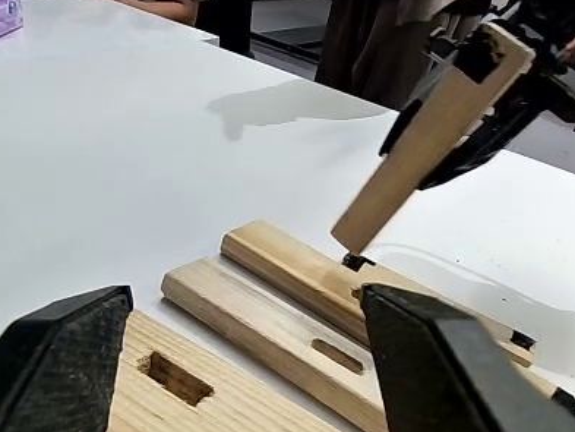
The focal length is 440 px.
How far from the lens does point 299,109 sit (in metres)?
0.604

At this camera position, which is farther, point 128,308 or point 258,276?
point 258,276

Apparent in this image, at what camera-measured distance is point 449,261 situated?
0.368 meters

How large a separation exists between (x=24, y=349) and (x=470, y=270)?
0.356 metres

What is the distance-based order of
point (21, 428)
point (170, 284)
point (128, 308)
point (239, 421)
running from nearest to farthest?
point (21, 428)
point (128, 308)
point (239, 421)
point (170, 284)

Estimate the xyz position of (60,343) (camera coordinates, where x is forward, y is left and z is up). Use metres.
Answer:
(0.063, 0.035, -0.020)

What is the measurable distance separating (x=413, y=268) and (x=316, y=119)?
0.951ft

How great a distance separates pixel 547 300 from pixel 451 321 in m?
0.334

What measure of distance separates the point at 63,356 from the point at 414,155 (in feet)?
0.717

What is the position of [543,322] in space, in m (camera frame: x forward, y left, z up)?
(0.332, -0.179, -0.077)

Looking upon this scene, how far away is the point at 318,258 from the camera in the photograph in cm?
29.7

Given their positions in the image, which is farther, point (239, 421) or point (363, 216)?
point (363, 216)

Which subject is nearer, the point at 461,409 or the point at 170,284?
the point at 461,409

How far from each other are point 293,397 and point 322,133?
37.9cm

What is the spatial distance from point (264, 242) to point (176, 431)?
151 mm

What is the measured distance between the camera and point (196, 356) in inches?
7.93

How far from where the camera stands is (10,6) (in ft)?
1.947

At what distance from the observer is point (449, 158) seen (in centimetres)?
25.9

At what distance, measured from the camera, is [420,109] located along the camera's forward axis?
25.3cm

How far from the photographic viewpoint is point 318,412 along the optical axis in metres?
0.216

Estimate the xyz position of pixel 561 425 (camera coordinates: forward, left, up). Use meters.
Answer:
(0.056, -0.033, -0.026)

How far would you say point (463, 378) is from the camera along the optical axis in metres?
0.061

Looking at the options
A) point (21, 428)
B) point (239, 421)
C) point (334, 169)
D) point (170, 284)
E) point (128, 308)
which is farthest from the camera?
point (334, 169)
